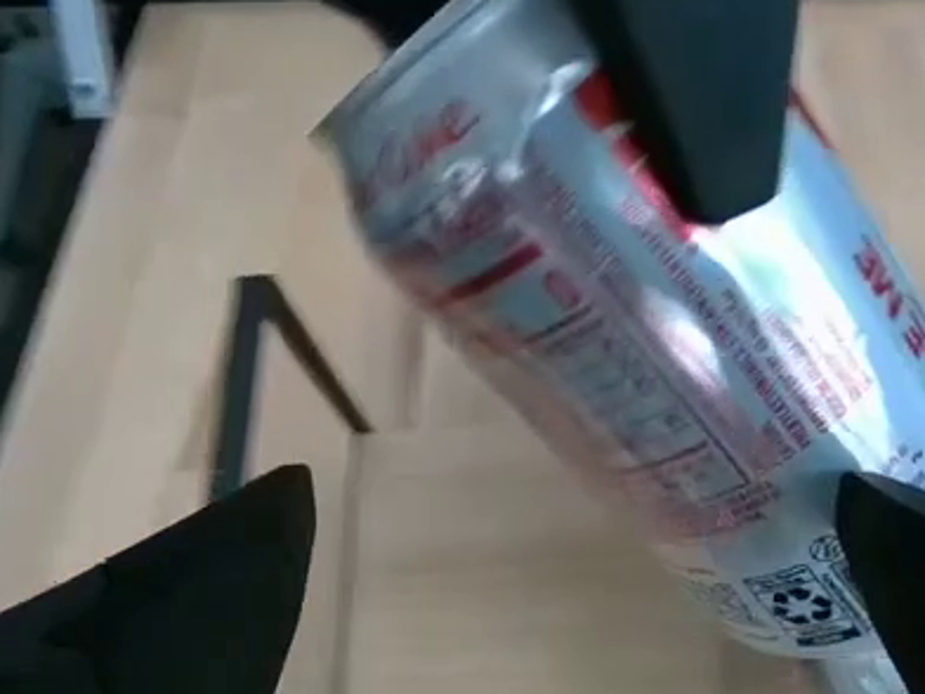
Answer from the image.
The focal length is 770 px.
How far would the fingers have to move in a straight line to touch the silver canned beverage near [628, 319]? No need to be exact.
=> 3 cm.
